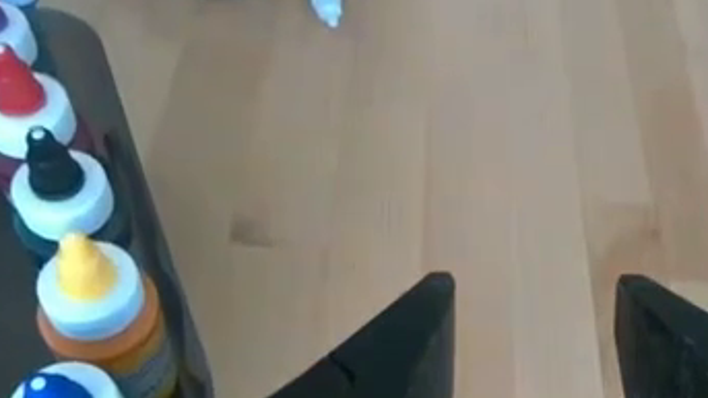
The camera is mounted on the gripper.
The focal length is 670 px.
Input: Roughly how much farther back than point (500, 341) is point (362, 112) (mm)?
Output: about 68 mm
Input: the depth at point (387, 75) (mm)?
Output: about 413 mm
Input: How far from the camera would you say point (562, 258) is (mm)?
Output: about 356 mm
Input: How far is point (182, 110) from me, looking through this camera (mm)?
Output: about 379 mm
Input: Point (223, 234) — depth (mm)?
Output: about 342 mm
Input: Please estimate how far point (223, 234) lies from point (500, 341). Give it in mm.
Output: about 145 mm
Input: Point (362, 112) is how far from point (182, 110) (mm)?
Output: about 97 mm
